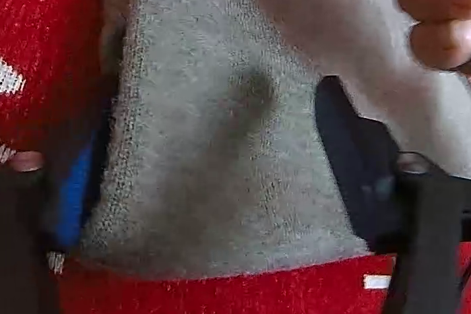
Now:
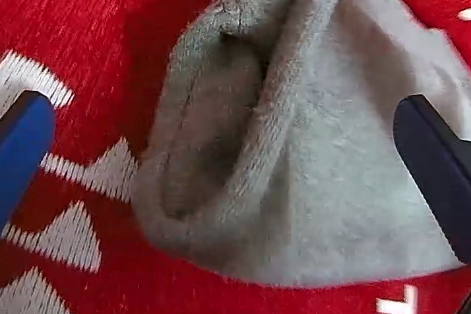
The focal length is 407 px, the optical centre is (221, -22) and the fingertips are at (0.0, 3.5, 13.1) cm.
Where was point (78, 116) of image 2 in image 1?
[31, 103]
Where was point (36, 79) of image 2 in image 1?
out of view
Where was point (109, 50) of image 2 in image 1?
[61, 24]
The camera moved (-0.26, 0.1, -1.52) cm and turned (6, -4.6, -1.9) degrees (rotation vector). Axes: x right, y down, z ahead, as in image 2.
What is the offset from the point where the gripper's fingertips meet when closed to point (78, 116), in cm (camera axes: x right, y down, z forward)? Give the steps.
Match in image 1: (31, 103)
Lens distortion: large, but it has little effect on this depth
With the camera's turn undone = (31, 103) rotated by (-6, 4.6, 1.9) degrees = (59, 140)
Shift in y = 140 − 116 = 24 px
Pixels from centre = 140 − (-22) = 162 px
Depth = (focal length × move down − pixels from centre × move ahead) / shift = (407 × 0.1 − 162 × (-1.52)) / 24 = (40.7 − (-246.24)) / 24 = 286.94 / 24 = 12.0 cm
Right of the camera ≈ -4.6 cm
Down from the camera ≈ 4.4 cm
Offset = (right, down, depth) − fingertips = (-4.6, 4.4, 12.0) − (0.0, 3.5, 13.1) = (-4.6, 0.9, -1.1) cm
Between the fingers? maybe
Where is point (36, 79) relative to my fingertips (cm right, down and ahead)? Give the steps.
Match in image 1: out of view, so can't triangulate
Depth by eye ≈ 11.6 cm
Right of the camera ≈ -5.8 cm
Down from the camera ≈ 3.2 cm
Offset = (right, down, depth) − fingertips = (-5.8, 3.2, 11.6) − (0.0, 3.5, 13.1) = (-5.8, -0.3, -1.5) cm
Between the fingers? no
